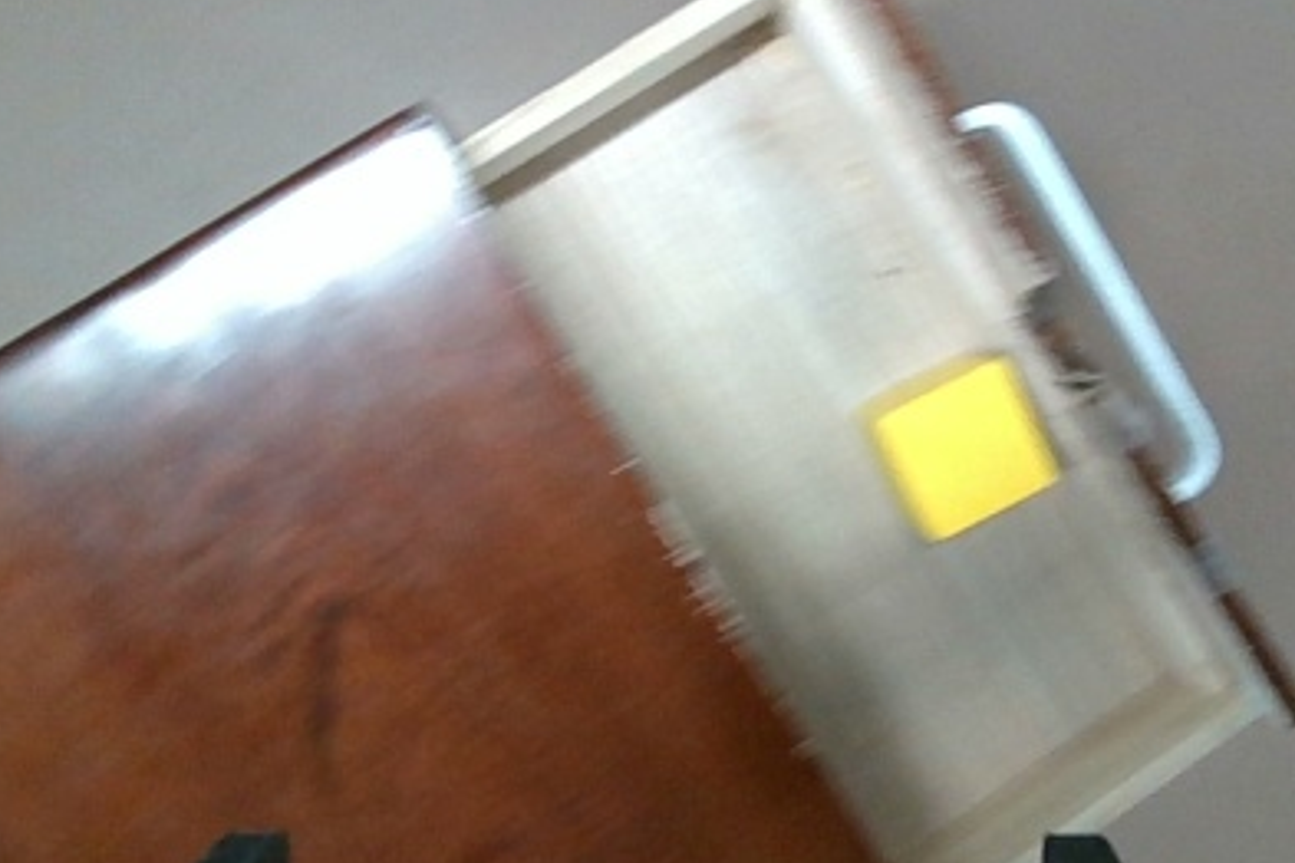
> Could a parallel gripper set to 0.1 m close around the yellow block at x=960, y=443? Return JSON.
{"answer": true}
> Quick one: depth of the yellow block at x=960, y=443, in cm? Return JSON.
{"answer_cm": 45.7}
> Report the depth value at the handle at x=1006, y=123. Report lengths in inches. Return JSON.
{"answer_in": 18.3}
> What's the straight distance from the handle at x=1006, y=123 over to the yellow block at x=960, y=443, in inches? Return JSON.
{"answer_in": 4.6}
